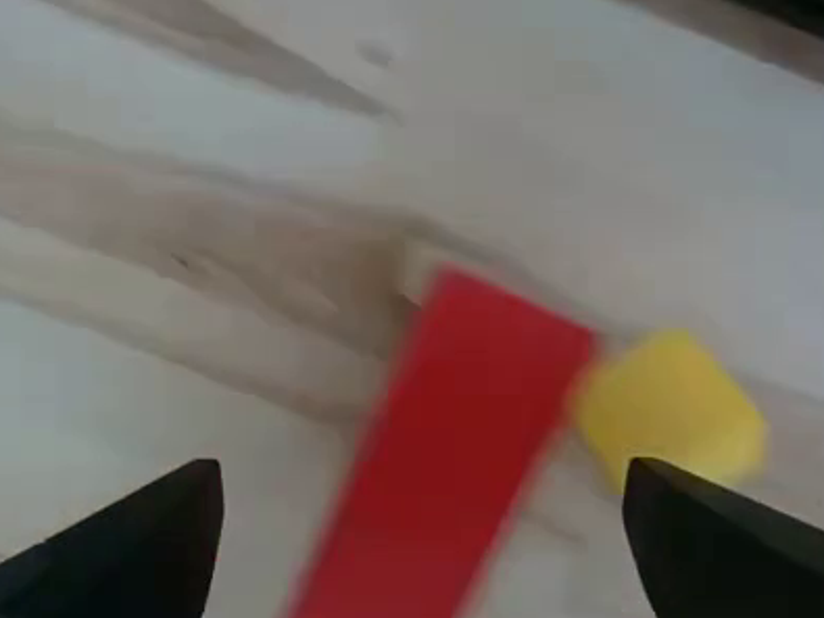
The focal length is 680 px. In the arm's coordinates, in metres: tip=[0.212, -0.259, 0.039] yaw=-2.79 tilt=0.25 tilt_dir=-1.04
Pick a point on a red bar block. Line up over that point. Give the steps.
Red bar block: pixel (418, 514)
Going straight down, the gripper lands at: (423, 480)
Offset right in the picture ≈ -0.001 m
Offset up in the picture ≈ -0.006 m
Picture right, in the arm's axes = (cos(yaw), sin(yaw)) = (cos(-2.79), sin(-2.79)) = (-0.939, -0.344)
Picture up, in the arm's axes = (-sin(yaw), cos(yaw)) = (0.344, -0.939)
Move = offset right * picture right + offset up * picture up = -0.001 * (-0.939, -0.344) + (-0.006) * (0.344, -0.939) = (-0.001, 0.006) m
Goal = tip + move = (0.212, -0.259) + (-0.001, 0.006) = (0.211, -0.253) m
Distance to move = sqrt((-0.001)^2 + 0.006^2) = 0.006 m
Lined up to begin with (within 0.02 m)? 0.006 < 0.02, so yes
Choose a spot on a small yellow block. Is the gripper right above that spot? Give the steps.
Small yellow block: pixel (668, 412)
Going straight down, the gripper lands at: (423, 480)
Offset right in the picture ≈ 0.055 m
Offset up in the picture ≈ 0.005 m
Picture right, in the arm's axes = (cos(yaw), sin(yaw)) = (cos(-2.79), sin(-2.79)) = (-0.939, -0.344)
Picture up, in the arm's axes = (-sin(yaw), cos(yaw)) = (0.344, -0.939)
Move = offset right * picture right + offset up * picture up = 0.055 * (-0.939, -0.344) + 0.005 * (0.344, -0.939) = (-0.050, -0.024) m
Goal = tip + move = (0.212, -0.259) + (-0.050, -0.024) = (0.162, -0.283) m
Distance to move = sqrt((-0.050)^2 + (-0.024)^2) = 0.055 m
Lined up (within 0.02 m)? 0.055 >= 0.02, so no
